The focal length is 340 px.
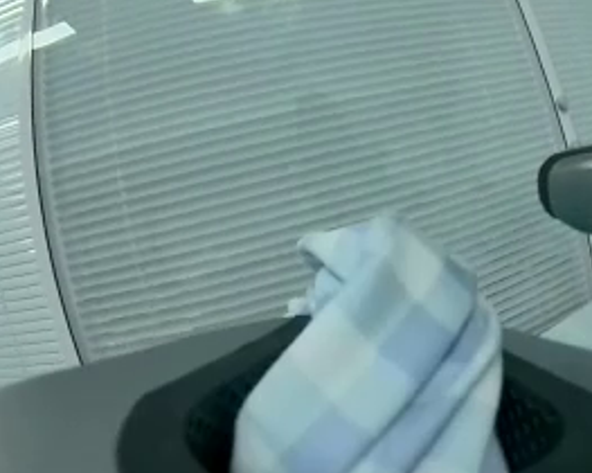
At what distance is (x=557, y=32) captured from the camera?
554 millimetres

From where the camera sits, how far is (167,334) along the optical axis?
0.625 metres

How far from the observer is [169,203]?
0.600m

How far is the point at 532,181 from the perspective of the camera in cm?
59.4

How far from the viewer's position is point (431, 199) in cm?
59.9

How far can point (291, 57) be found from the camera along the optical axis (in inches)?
22.44

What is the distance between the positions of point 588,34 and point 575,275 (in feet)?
2.030

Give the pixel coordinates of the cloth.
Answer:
(381, 399)

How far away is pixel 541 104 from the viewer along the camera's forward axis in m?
0.576

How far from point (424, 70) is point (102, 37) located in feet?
2.107

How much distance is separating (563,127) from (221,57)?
0.740m

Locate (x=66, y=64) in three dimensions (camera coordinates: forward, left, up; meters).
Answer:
(0.569, 0.467, 0.307)

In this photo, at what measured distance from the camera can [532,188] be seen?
59.5 cm

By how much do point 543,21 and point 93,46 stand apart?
997 millimetres

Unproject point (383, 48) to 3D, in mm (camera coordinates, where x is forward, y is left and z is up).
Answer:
(568, -161, 360)
